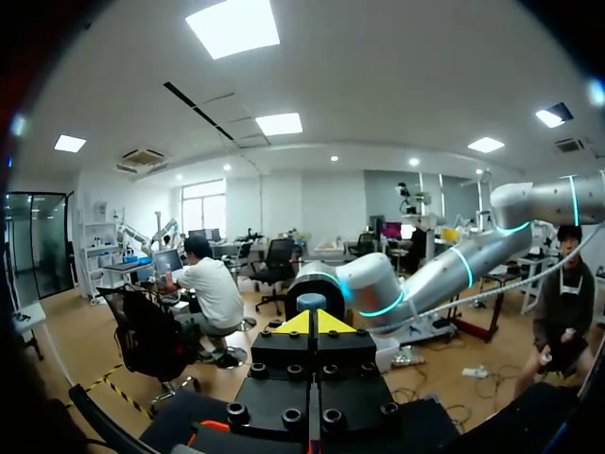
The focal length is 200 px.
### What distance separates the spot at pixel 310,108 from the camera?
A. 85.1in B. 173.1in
A

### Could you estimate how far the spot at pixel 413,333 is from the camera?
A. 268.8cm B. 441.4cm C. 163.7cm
C

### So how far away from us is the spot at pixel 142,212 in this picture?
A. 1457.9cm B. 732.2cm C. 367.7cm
C

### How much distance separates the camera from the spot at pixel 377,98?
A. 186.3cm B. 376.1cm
A

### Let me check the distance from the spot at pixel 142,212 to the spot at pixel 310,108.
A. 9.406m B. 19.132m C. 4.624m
C

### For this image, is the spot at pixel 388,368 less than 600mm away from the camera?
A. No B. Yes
A

